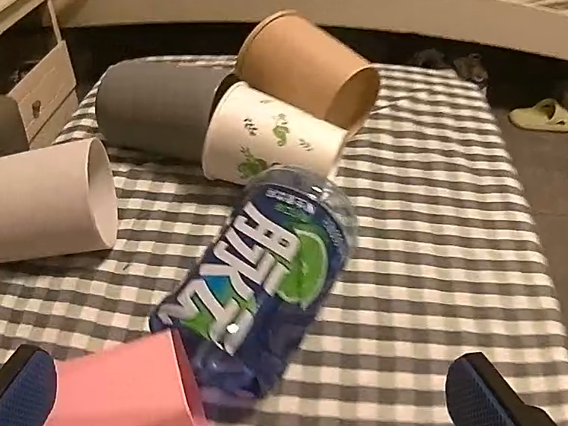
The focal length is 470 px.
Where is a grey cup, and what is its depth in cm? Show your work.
Position in the image: (155, 112)
Endpoints: (149, 155), (168, 57)
Apparent size = √((168 − 149)² + (155 − 57)²) = 100 px
True size ≈ 7.4 cm
Distance = focal length × true size ÷ apparent size = 470 × 7.4 ÷ 100 = 34.8 cm
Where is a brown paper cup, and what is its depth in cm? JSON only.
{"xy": [304, 66], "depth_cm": 32.3}
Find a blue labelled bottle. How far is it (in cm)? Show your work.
Position in the image: (262, 283)
Endpoints: (206, 248), (310, 326)
Apparent size = √((310 − 206)² + (326 − 248)²) = 130 px
True size ≈ 6.0 cm
Distance = focal length × true size ÷ apparent size = 470 × 6.0 ÷ 130 = 21.7 cm
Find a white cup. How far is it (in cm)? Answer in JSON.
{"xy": [33, 207], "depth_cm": 25.2}
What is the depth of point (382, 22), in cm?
109.4
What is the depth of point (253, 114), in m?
0.292
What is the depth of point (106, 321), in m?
0.259
